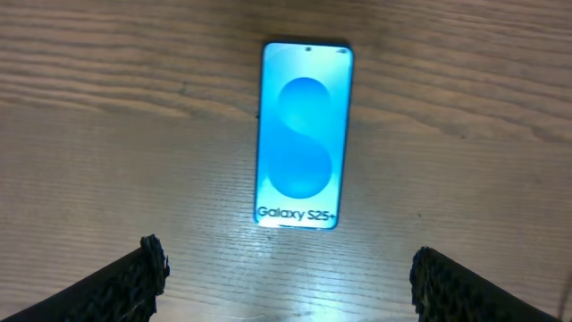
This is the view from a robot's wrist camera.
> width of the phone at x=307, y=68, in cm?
7.3 centimeters
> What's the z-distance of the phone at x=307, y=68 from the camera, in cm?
23.5 centimeters
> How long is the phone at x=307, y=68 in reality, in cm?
15.5 centimeters
